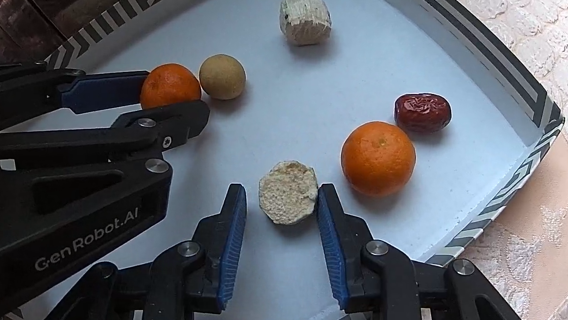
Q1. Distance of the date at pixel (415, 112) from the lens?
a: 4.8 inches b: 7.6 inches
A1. a: 4.8 inches

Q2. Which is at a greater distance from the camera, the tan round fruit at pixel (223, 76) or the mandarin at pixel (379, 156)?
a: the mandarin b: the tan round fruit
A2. b: the tan round fruit

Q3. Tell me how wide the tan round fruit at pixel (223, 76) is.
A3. 1.0 inches

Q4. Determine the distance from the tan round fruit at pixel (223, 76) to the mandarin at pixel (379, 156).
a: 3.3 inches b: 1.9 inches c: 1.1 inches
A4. a: 3.3 inches

